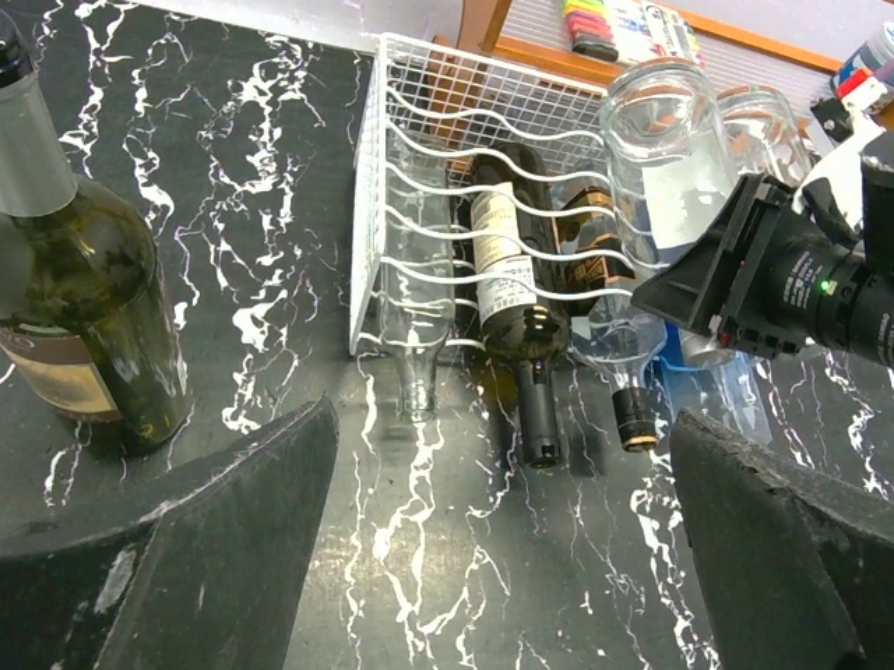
In which direction and by how much should the end effector translate sideways to align with the upright green bottle at pixel (60,279)?
A: 17.7 cm to the right
B: 17.7 cm to the left
Answer: B
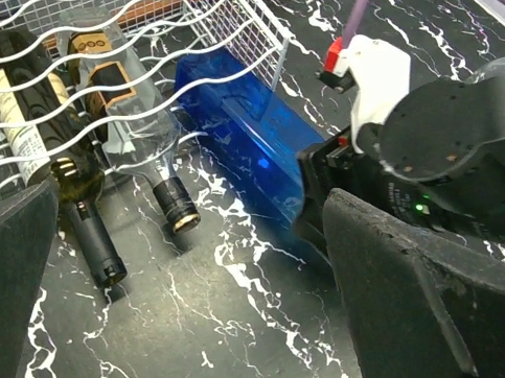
In which direction and by how much should the end effector translate sideways to align with the dark bottle at pixel (29,114)?
A: 15.5 cm to the right
B: 15.5 cm to the left
Answer: B
